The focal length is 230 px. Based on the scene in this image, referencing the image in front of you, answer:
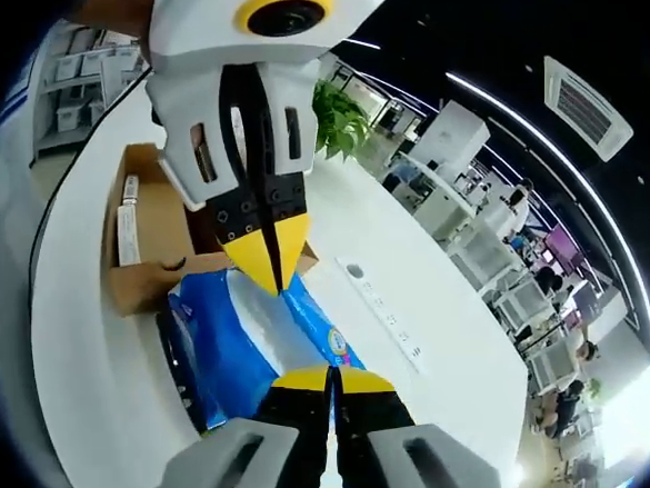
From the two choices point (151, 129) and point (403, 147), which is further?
point (403, 147)

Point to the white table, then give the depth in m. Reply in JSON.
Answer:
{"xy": [412, 291], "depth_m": 0.549}

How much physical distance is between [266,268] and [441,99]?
638.9 centimetres

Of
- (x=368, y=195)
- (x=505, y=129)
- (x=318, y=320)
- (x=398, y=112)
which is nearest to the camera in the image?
(x=318, y=320)

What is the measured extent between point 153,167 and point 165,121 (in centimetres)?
40.3

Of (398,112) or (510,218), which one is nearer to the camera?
(510,218)

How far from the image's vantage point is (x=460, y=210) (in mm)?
2753

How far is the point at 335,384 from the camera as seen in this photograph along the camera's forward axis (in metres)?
0.095

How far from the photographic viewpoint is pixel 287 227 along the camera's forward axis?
0.389 feet

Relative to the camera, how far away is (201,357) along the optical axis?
11.5 centimetres

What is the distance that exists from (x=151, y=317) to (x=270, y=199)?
245mm

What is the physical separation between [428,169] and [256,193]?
13.230ft

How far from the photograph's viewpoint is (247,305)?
0.122 m

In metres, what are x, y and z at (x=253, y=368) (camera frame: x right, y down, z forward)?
(-0.038, 0.065, 0.107)

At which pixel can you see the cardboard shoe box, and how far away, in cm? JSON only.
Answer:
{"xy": [146, 236], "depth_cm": 28.9}

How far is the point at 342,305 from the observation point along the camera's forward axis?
403 mm

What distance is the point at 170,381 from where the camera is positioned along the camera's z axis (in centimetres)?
18.3

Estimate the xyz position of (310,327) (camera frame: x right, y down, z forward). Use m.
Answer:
(-0.008, 0.047, 0.126)

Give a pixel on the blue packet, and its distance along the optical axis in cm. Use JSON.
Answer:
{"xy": [246, 347], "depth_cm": 11.1}

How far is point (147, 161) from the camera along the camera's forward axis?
0.331 metres
